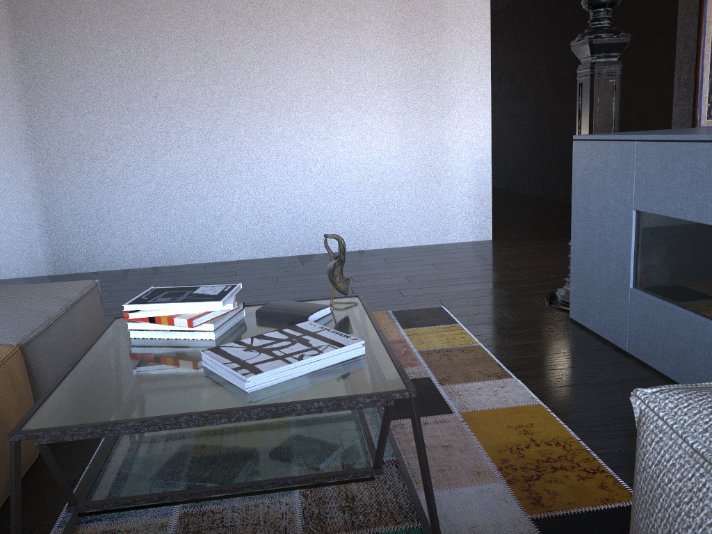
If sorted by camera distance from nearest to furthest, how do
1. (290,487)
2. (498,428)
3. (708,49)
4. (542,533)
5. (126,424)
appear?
(126,424)
(290,487)
(542,533)
(498,428)
(708,49)

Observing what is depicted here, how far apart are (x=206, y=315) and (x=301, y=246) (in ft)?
10.5

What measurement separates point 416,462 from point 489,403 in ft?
1.44

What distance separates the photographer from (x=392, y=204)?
4.80 meters

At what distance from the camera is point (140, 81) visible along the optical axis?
4375mm

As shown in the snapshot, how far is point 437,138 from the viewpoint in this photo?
474 centimetres

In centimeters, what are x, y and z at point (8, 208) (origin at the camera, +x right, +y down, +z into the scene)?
(-250, -45, 444)

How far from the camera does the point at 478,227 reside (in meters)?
4.93

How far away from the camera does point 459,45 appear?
4.61 meters

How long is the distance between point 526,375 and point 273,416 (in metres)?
1.33

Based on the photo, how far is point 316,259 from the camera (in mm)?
4580

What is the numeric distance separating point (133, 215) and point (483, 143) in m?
2.72

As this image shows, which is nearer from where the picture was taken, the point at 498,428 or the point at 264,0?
the point at 498,428

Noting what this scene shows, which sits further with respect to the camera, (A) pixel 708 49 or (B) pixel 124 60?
(A) pixel 708 49

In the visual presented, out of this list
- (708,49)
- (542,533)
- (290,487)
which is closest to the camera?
(290,487)

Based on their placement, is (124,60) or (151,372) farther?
(124,60)

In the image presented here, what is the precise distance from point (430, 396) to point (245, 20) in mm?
3333

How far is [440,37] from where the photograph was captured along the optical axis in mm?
4584

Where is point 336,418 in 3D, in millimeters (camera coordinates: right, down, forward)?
(-51, 378, 1575)

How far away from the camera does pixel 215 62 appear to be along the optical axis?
4.41 m

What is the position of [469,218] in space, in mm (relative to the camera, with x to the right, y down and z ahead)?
(905, -417, 4908)

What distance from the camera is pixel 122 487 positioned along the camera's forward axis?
1315 millimetres

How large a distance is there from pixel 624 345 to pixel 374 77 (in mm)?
2923
